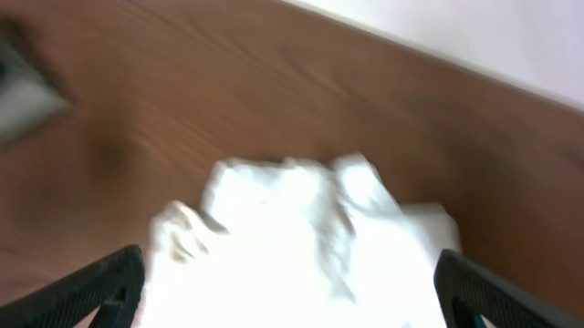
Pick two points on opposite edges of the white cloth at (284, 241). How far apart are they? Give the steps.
Real size: about 37.2 cm
Edges: (152, 241), (457, 241)
Size in pixels = 457 - 152 = 305 px
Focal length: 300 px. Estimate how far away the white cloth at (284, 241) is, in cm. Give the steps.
Distance from the camera = focal length * real size / size in pixels = 300 * 37.2 / 305 = 36.6 cm
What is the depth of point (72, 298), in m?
0.065
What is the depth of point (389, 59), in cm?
46.1
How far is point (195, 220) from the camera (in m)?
0.319
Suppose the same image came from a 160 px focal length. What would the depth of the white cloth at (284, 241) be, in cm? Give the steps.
Distance from the camera = focal length * real size / size in pixels = 160 * 37.2 / 305 = 19.5 cm
